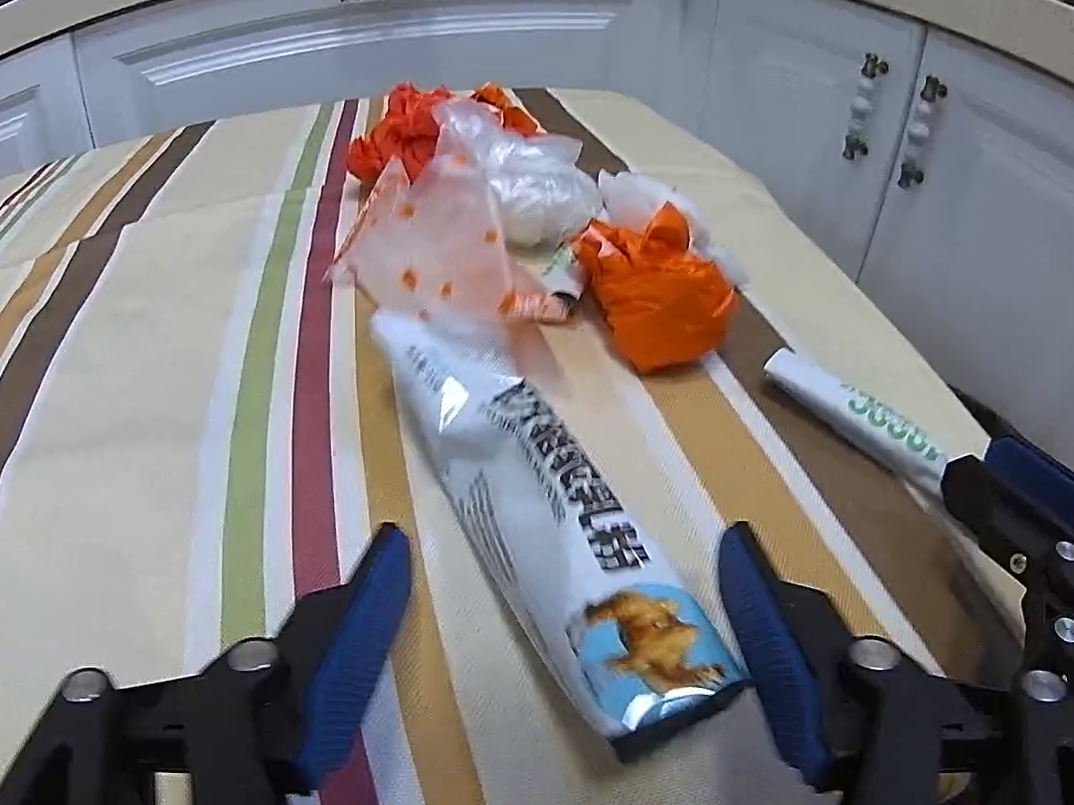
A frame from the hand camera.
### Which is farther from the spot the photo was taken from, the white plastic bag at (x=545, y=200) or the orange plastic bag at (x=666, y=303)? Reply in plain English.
Seen from the camera, of the white plastic bag at (x=545, y=200) and the orange plastic bag at (x=666, y=303) the further one is the white plastic bag.

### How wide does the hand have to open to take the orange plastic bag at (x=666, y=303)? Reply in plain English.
The orange plastic bag at (x=666, y=303) measures 3.8 cm across.

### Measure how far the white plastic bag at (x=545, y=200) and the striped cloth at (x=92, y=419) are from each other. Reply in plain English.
Measured in 3D, the distance from the white plastic bag at (x=545, y=200) to the striped cloth at (x=92, y=419) is 19.1 cm.

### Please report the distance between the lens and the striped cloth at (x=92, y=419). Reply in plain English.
The striped cloth at (x=92, y=419) appears at a camera distance of 16.6 cm.

